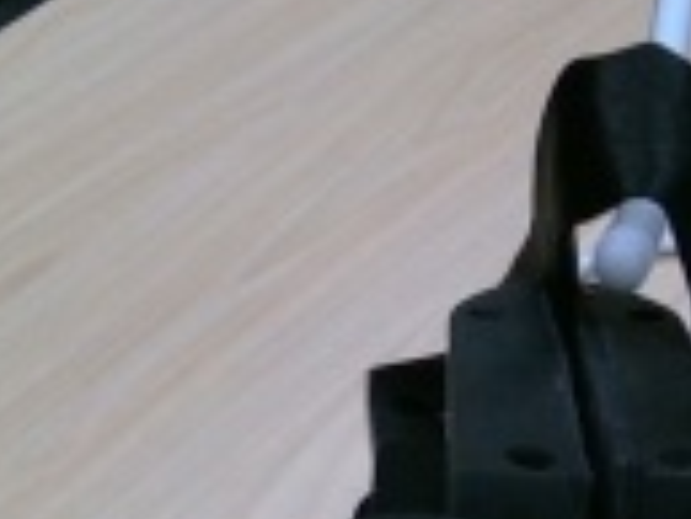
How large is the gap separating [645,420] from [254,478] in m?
0.23

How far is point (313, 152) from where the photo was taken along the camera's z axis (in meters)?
0.38

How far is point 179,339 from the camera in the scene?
0.34 metres

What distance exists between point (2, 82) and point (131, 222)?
0.09 m

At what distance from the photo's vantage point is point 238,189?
14.90 inches

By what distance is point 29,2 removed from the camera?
1466 mm

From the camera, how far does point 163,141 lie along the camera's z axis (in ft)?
1.31

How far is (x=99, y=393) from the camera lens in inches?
13.26

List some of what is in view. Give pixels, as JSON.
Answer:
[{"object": "white hook", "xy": [634, 238]}]

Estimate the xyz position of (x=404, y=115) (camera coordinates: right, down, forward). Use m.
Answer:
(0.020, -0.046, 0.386)

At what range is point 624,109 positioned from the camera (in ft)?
0.35

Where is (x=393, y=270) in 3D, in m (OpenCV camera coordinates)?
(0.015, 0.004, 0.344)

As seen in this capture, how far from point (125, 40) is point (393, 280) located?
159mm

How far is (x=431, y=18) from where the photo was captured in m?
0.41
